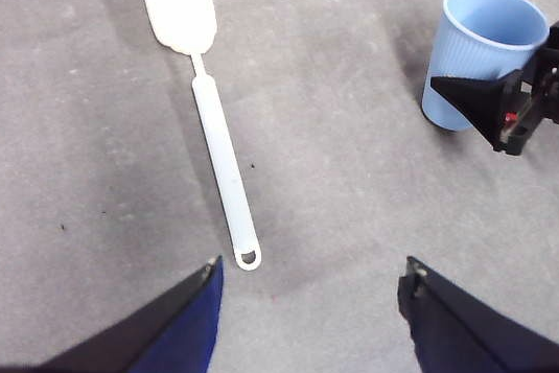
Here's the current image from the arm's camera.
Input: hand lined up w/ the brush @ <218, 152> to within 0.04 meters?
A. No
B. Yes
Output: A.
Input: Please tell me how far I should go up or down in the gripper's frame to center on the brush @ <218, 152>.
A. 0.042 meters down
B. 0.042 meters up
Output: A.
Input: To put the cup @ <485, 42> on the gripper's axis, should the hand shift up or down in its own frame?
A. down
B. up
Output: B.
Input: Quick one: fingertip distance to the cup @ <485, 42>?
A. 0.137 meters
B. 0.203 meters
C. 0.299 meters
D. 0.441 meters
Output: C.
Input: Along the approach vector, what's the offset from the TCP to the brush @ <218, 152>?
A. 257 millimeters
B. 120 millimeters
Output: A.
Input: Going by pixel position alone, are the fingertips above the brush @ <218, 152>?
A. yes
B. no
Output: B.
